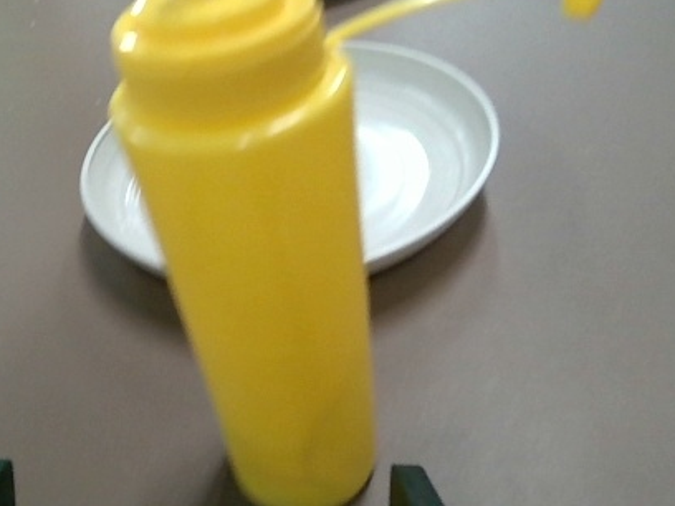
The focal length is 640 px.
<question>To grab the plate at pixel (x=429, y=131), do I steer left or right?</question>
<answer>right</answer>
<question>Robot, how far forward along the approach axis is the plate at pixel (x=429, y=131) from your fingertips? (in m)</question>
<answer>0.171</answer>
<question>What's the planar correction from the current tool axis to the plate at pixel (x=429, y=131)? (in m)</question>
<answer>right by 0.103; up by 0.098</answer>
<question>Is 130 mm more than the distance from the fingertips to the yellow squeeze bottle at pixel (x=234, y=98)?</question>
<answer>yes</answer>
